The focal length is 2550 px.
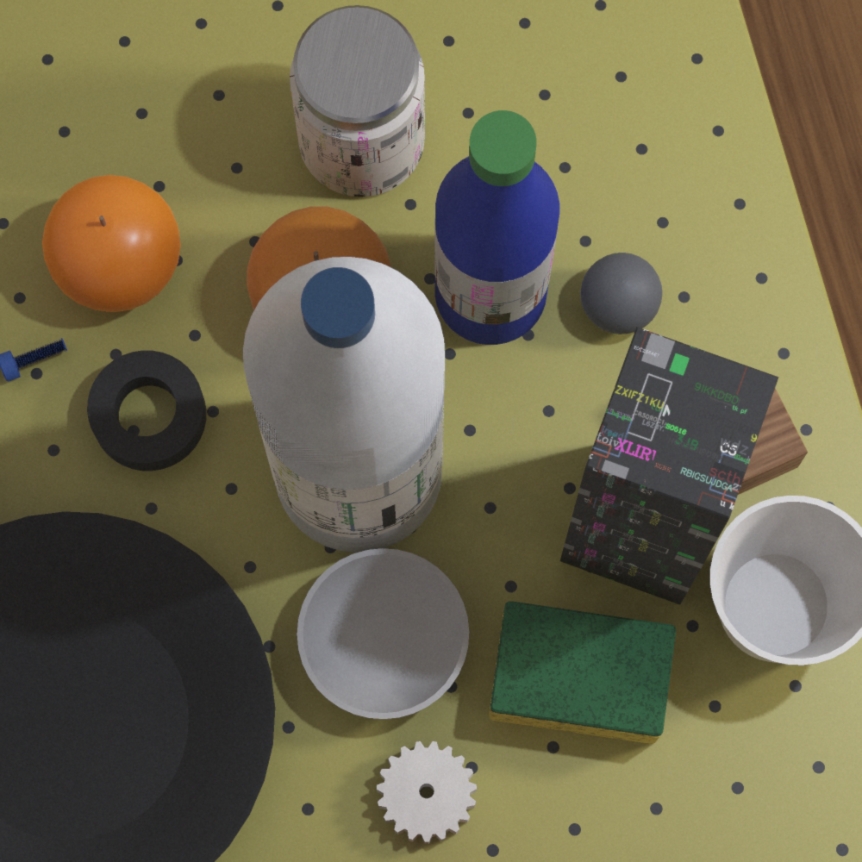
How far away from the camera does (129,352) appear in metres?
1.332

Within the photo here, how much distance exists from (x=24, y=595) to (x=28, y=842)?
0.126 m

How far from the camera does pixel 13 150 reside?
4.522ft

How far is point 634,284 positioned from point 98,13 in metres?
0.335

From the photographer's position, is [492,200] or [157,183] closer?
[492,200]

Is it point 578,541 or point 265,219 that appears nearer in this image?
point 578,541

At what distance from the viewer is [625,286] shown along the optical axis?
4.318 ft

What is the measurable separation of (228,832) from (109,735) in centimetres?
8.2

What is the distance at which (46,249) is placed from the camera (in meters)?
1.316

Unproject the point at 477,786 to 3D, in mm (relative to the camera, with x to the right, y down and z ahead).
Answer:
(24, 181, 1299)

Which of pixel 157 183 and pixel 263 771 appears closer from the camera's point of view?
pixel 263 771

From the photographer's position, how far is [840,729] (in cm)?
130.6

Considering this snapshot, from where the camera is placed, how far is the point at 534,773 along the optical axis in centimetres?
130.0

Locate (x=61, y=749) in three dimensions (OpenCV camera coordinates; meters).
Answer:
(-0.188, 0.162, 1.299)

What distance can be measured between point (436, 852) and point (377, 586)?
13.9 cm

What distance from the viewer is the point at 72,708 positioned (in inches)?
51.33

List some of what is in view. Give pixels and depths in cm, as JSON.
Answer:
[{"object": "bottle", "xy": [495, 234], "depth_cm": 119.7}, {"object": "sponge", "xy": [583, 672], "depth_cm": 127.4}]

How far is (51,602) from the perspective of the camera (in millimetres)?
1316
